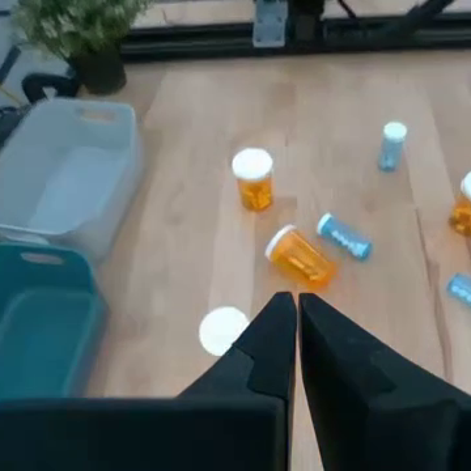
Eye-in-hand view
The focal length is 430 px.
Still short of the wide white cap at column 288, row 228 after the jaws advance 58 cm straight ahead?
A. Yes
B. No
B

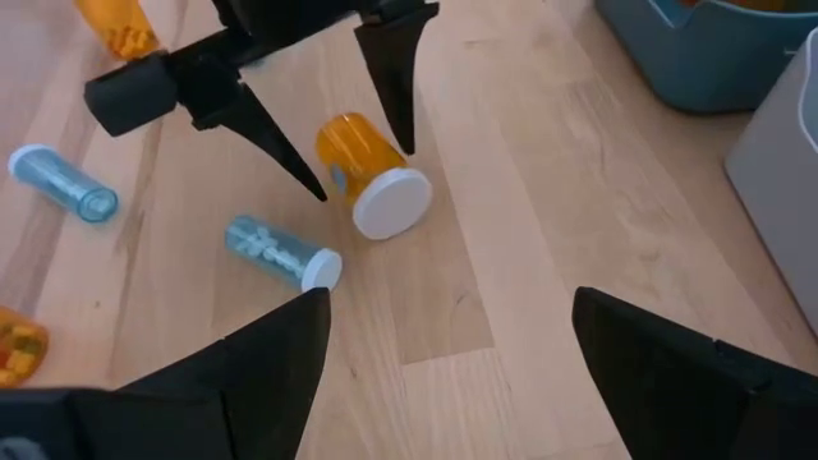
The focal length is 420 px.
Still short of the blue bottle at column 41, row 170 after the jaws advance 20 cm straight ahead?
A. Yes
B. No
B

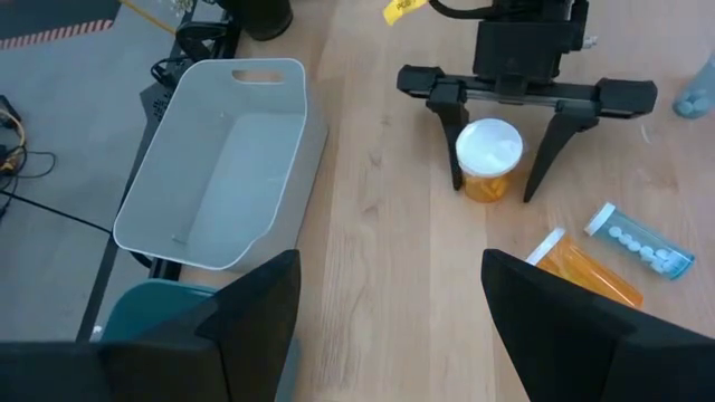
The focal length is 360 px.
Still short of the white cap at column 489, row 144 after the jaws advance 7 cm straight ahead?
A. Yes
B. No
A

